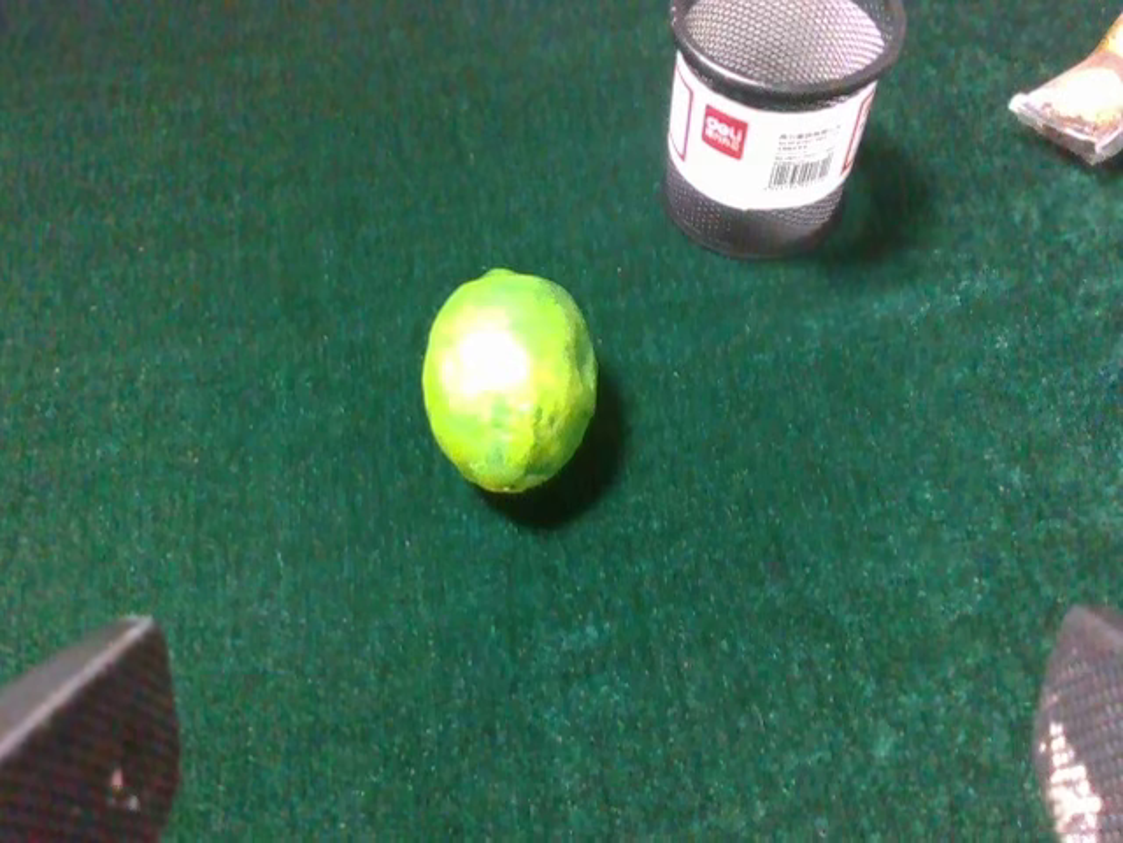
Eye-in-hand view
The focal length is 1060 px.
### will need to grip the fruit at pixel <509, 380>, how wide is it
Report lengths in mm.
roughly 62 mm

